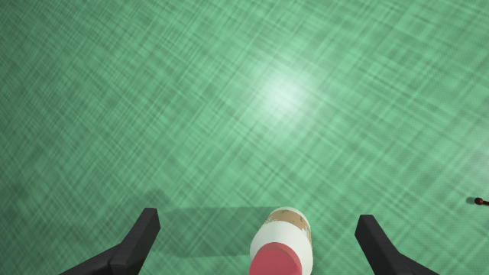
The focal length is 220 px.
How far must the jaws travel forward to reach the level of the bottle located at (282, 244)?
Answer:
0.6 inches
Give the vertical distance between the gripper's pointing direction and the bottle located at (282, 244) in the hand-mounted camera view.
Answer:
down 1.3 inches
The gripper tips — how far from the surface at (172, 250)?
Answer:
7.1 inches
Give me the side offset to the bottle located at (282, 244), measured from the fingertips.
Answer:
right 0.7 inches
In the robot's wrist image, does the tool tip move up or down to aim at the surface at (259, 61)?
Answer:
up
Should the end effector go left or right so it's aligned with the surface at (325, 187)?
Answer:
right
Forward distance along the gripper's axis, fingertips to the surface at (325, 187)?
Answer:
3.6 inches
